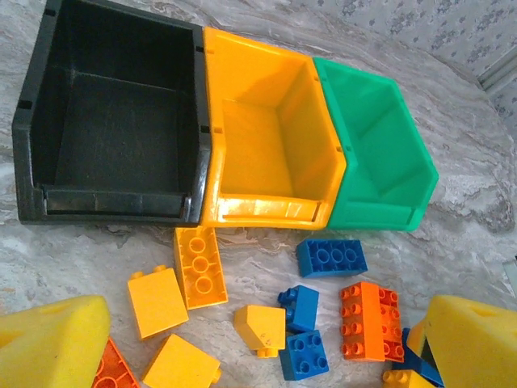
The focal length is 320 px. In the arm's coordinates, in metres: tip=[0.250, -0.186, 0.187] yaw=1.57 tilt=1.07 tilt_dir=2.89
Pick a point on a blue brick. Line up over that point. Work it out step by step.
Blue brick: at (302, 357)
Going straight down, the gripper lands at: (177, 357)
Gap right in the image: about 0.098 m
Gap up in the image: about 0.004 m
Image right, in the arm's axes = (cos(yaw), sin(yaw)) = (cos(1.57), sin(1.57)) = (0.001, 1.000)
Image up, in the arm's axes = (-sin(yaw), cos(yaw)) = (-1.000, 0.001)
Move = gap right * image right + gap up * image up = 0.098 * (0.001, 1.000) + 0.004 * (-1.000, 0.001) = (-0.004, 0.098) m
Goal = tip + move = (0.250, -0.186) + (-0.004, 0.098) = (0.246, -0.088) m
Distance to move = sqrt((-0.004)^2 + 0.098^2) = 0.098 m
Lined up before moving (within 0.02 m)? 0.098 >= 0.02, so no
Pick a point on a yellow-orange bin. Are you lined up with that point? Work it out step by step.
Yellow-orange bin: at (277, 169)
Going straight down, the gripper lands at: (177, 357)
Gap right in the image: about 0.085 m
Gap up in the image: about 0.189 m
Image right, in the arm's axes = (cos(yaw), sin(yaw)) = (cos(1.57), sin(1.57)) = (0.001, 1.000)
Image up, in the arm's axes = (-sin(yaw), cos(yaw)) = (-1.000, 0.001)
Move = gap right * image right + gap up * image up = 0.085 * (0.001, 1.000) + 0.189 * (-1.000, 0.001) = (-0.189, 0.085) m
Goal = tip + move = (0.250, -0.186) + (-0.189, 0.085) = (0.061, -0.101) m
Distance to move = sqrt((-0.189)^2 + 0.085^2) = 0.207 m
Lined up (within 0.02 m)? 0.207 >= 0.02, so no
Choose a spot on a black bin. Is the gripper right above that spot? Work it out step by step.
Black bin: at (111, 143)
Going straight down, the gripper lands at: (177, 357)
Gap right in the image: about -0.080 m
Gap up in the image: about 0.171 m
Image right, in the arm's axes = (cos(yaw), sin(yaw)) = (cos(1.57), sin(1.57)) = (0.001, 1.000)
Image up, in the arm's axes = (-sin(yaw), cos(yaw)) = (-1.000, 0.001)
Move = gap right * image right + gap up * image up = -0.080 * (0.001, 1.000) + 0.171 * (-1.000, 0.001) = (-0.171, -0.080) m
Goal = tip + move = (0.250, -0.186) + (-0.171, -0.080) = (0.079, -0.266) m
Distance to move = sqrt((-0.171)^2 + (-0.080)^2) = 0.189 m
Lined up (within 0.02 m)? 0.189 >= 0.02, so no
